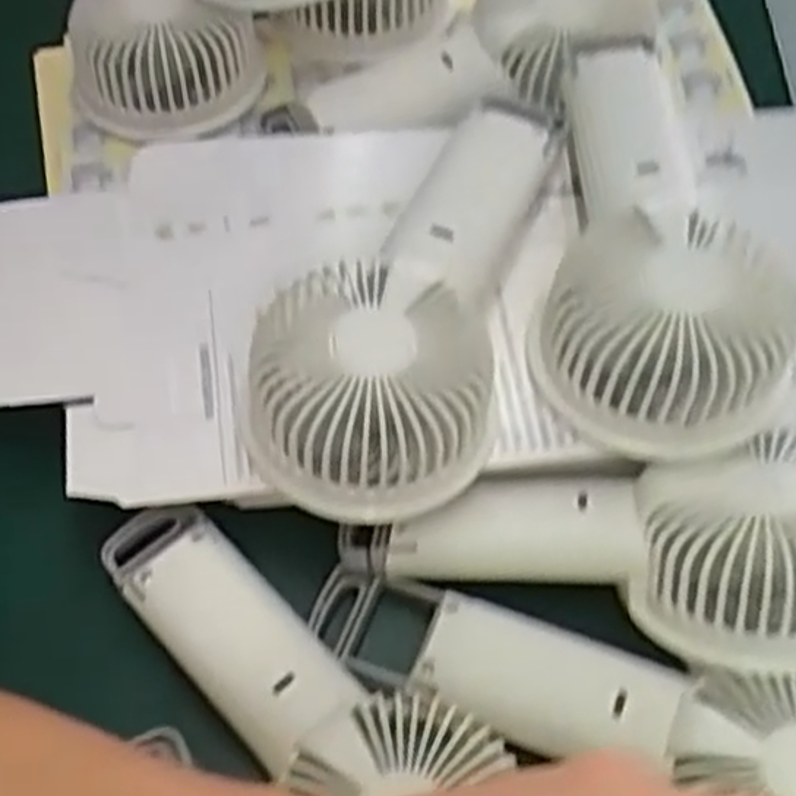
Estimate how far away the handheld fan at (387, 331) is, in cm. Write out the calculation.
Edges: (485, 104), (392, 523)
Physical size ≈ 15.4 cm
Size in the image = √((485 − 392)² + (523 − 104)²) = 429 px
Focal length ≈ 1080 px
Depth = focal length × physical size / size in the image = 1080 × 15.4 / 429 = 38.8 cm
